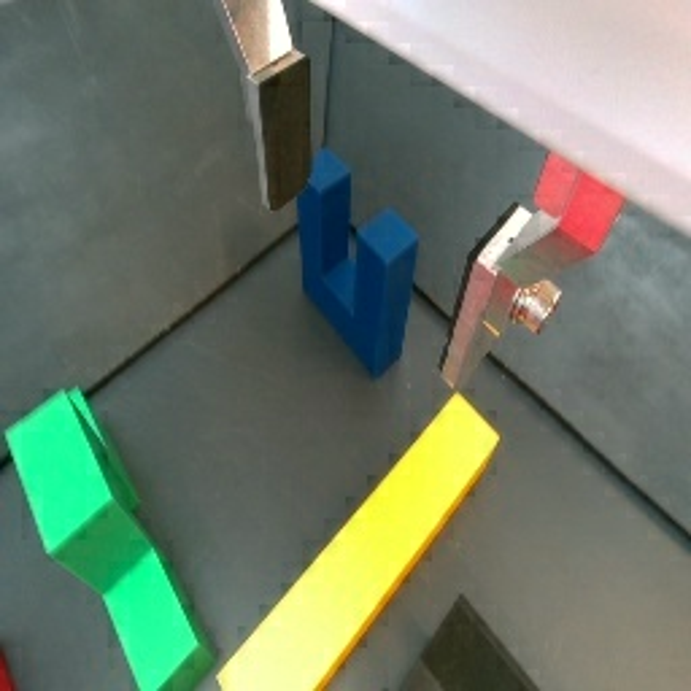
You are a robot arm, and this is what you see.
Question: Find the distance between the spot at (554, 659) and the camera.
[1] 14 centimeters
[2] 8 centimeters
[3] 26 centimeters
[4] 4 centimeters
Answer: 3

Question: What's the camera's distance to the spot at (557, 589)?
[1] 12 centimeters
[2] 27 centimeters
[3] 18 centimeters
Answer: 2

Question: Where along the depth axis is the spot at (403, 565), counting from the camera?
[1] 24 centimeters
[2] 12 centimeters
Answer: 1

Question: From the viewpoint of this shot, is the spot at (303, 484) under 18 centimeters away?
[1] Yes
[2] No
Answer: 2

Question: Can you tell me which is farther away, the spot at (500, 471) or the spot at (87, 646)?
[1] the spot at (87, 646)
[2] the spot at (500, 471)
Answer: 2

Question: Along the viewing direction, how far away is the spot at (214, 489)?
[1] 13 centimeters
[2] 30 centimeters
[3] 19 centimeters
[4] 47 centimeters
Answer: 2

Question: How far is the spot at (214, 489) to the spot at (500, 471)?
[1] 21 centimeters
[2] 10 centimeters
Answer: 1

